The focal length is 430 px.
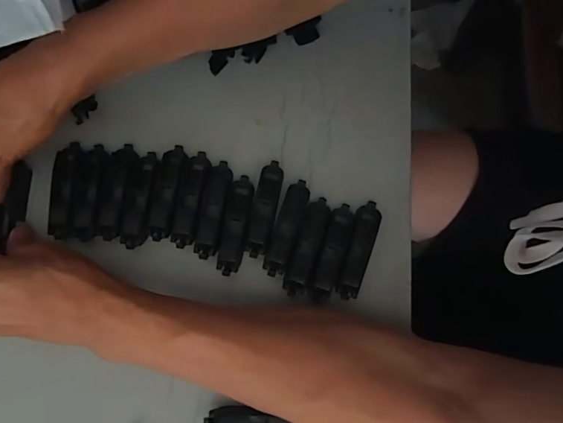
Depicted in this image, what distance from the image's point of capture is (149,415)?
287 mm

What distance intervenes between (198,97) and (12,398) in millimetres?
262

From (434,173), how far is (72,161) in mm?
346

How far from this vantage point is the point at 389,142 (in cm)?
35.5

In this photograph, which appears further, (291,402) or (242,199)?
(242,199)

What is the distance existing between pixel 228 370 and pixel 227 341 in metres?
0.02

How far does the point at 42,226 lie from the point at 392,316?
0.26 meters

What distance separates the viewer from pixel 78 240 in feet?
1.00

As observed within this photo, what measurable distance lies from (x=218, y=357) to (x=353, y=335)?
0.273ft

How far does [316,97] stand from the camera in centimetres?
36.1

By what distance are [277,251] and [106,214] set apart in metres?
0.13

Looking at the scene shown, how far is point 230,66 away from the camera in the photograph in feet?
1.17

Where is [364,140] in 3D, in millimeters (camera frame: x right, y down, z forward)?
(68, -59, 356)

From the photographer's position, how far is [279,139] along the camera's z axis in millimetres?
342

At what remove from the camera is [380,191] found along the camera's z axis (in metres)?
0.34

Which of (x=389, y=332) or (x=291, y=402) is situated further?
(x=389, y=332)

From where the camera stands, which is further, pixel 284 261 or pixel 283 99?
pixel 283 99

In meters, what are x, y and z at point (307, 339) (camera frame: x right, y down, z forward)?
(0.015, 0.077, 0.256)

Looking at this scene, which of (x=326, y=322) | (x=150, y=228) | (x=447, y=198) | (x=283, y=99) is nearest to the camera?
(x=326, y=322)

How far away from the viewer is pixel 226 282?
0.30m

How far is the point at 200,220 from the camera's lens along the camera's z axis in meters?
0.31

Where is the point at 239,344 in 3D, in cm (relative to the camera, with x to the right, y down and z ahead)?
(-2.5, 7.8, 24.8)

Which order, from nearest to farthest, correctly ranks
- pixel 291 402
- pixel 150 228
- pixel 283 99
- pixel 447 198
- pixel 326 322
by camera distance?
pixel 291 402 < pixel 326 322 < pixel 150 228 < pixel 283 99 < pixel 447 198
